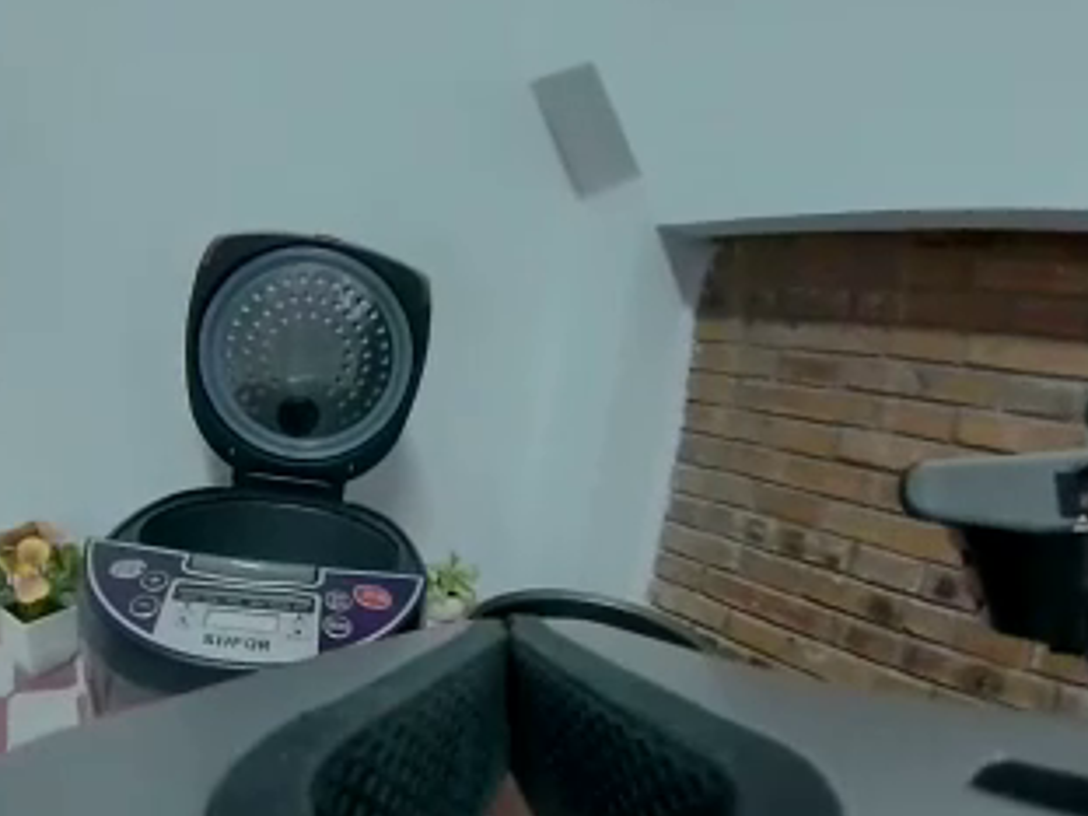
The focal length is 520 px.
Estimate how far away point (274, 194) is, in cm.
62.6
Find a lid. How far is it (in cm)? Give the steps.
Location: (306, 334)
Endpoints: (291, 480), (318, 240)
Size in pixels = √((318 − 291)² + (480 − 240)²) = 242 px
Actual size ≈ 26.7 cm
Depth = focal length × actual size ÷ size in pixels = 520 × 26.7 ÷ 242 = 57.4 cm
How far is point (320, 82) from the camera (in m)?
0.64
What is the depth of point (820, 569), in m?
0.76
